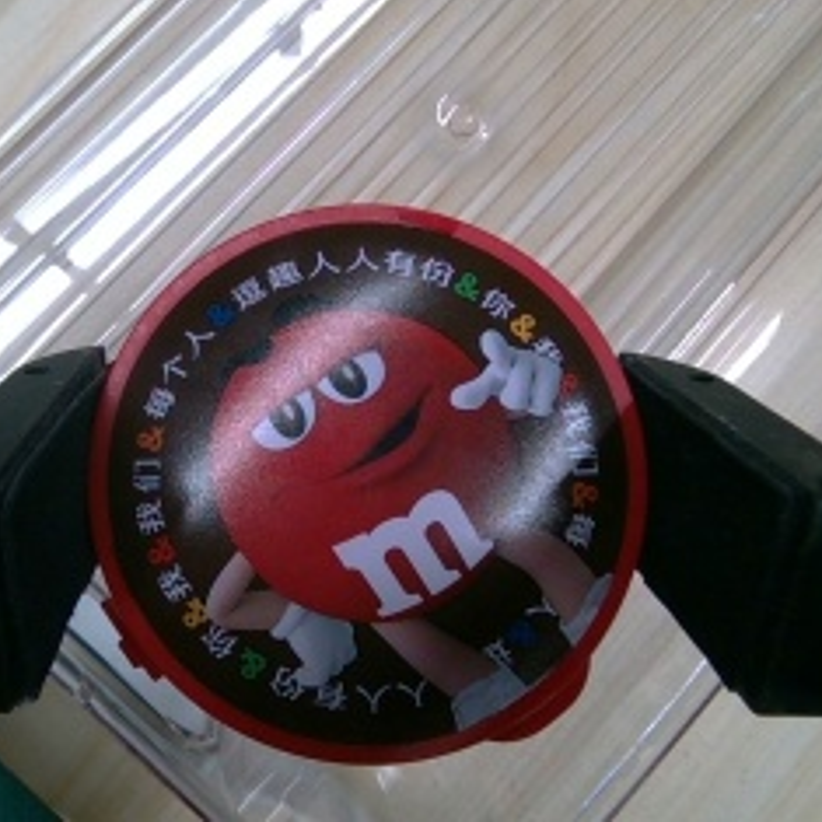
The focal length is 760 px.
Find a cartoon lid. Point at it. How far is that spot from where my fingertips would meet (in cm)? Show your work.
Where the fingertips would meet: pixel (375, 416), depth ~ 11.2 cm
Cartoon lid: pixel (372, 498), depth ~ 7.6 cm
Forward = object depth - fingertip depth = 7.6 - 11.2 = -3.6 cm
Right of the fingertips ~ -0.3 cm
Down from the fingertips ~ 0.8 cm
Total distance = sqrt(forward**2 + right**2 + down**2) = sqrt((-3.6)**2 + (-0.3)**2 + 0.8**2) = 3.7 cm
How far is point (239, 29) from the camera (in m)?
0.18
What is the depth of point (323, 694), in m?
0.07
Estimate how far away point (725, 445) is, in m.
0.08
